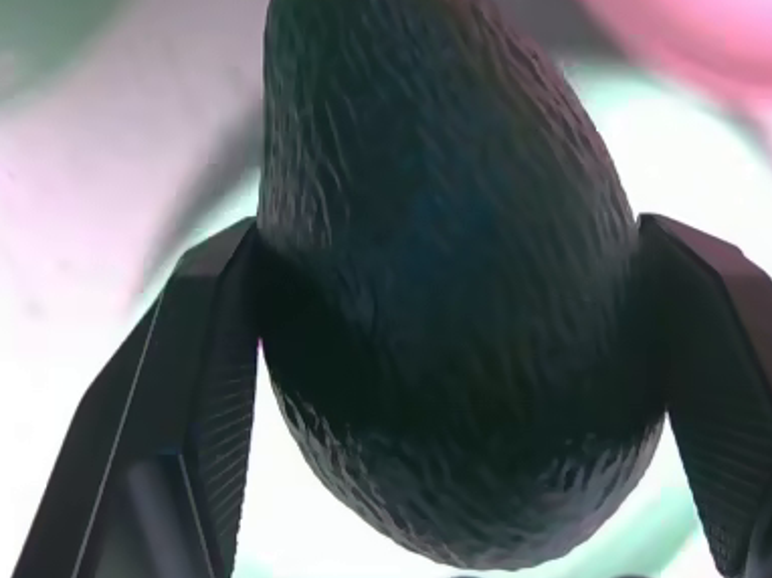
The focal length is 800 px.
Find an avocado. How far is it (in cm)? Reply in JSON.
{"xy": [467, 382], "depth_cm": 9.2}
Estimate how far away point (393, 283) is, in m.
0.094
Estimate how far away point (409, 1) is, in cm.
9.9
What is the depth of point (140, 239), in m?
0.170
